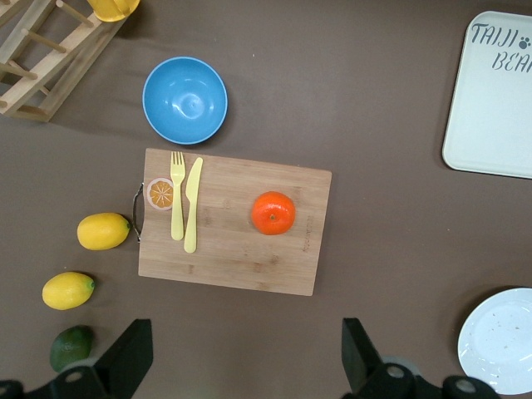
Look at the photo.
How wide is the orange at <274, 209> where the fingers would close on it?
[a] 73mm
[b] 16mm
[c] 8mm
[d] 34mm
a
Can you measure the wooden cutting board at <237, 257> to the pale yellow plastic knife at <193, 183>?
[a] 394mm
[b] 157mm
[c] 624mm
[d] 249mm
b
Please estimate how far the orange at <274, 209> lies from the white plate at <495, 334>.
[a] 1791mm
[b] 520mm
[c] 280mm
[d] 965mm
b
